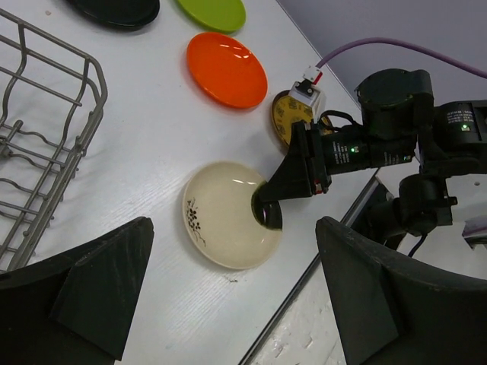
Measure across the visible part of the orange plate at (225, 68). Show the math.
True span ≈ 14.9 cm
Edge pixels: (194, 37), (259, 102)
Span in pixels = √((259 - 194)² + (102 - 37)²) = 92 px
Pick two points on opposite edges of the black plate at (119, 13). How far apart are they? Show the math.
True span ≈ 10.8 cm
Edge pixels: (84, 13), (157, 13)
Span in pixels = 157 - 84 = 73 px
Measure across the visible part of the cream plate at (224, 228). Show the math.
True span ≈ 14.6 cm
Edge pixels: (211, 164), (246, 267)
Span in pixels = √((246 - 211)² + (267 - 164)²) = 109 px
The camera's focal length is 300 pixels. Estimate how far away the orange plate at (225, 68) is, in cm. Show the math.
Depth = focal length · true span / span in pixels = 300 · 14.9 / 92 = 48.6 cm
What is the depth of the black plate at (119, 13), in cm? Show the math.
Depth = focal length · true span / span in pixels = 300 · 10.8 / 73 = 44.4 cm
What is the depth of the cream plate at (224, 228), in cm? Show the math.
Depth = focal length · true span / span in pixels = 300 · 14.6 / 109 = 40.2 cm
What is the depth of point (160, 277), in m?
0.334
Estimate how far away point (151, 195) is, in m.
0.363
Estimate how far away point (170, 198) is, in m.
0.374
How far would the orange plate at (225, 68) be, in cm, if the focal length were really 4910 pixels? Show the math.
Depth = focal length · true span / span in pixels = 4910 · 14.9 / 92 = 795.2 cm
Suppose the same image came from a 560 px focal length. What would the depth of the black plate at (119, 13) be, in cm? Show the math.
Depth = focal length · true span / span in pixels = 560 · 10.8 / 73 = 82.8 cm
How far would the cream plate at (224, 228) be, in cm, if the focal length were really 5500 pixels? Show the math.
Depth = focal length · true span / span in pixels = 5500 · 14.6 / 109 = 736.7 cm
